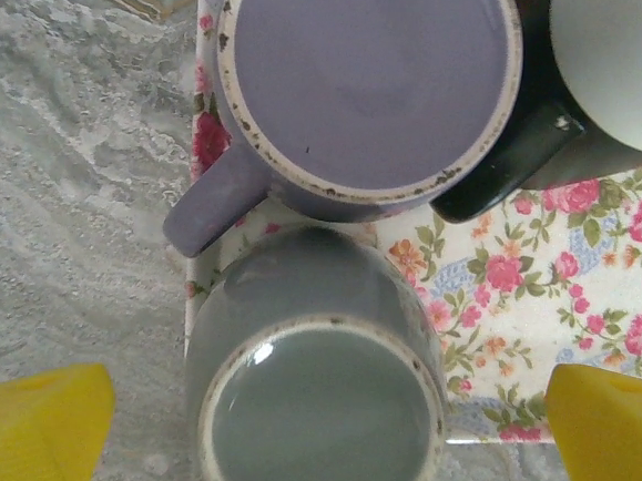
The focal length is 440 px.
Operator: need to line up on the grey mug at pixel (317,402), how much each way
Report lengths in cm. Number only. Count right and up as positive.
Robot: -0.2, -0.2
Operator: In the left-right direction, how far is the floral tray at pixel (539,292) from the fingers? Report lengths in cm. Number only. Positive means right.
Robot: 9.8
Operator: Robot self-check: advance 5 centimetres in gripper direction; still short of the floral tray at pixel (539,292)?
Robot: Yes.
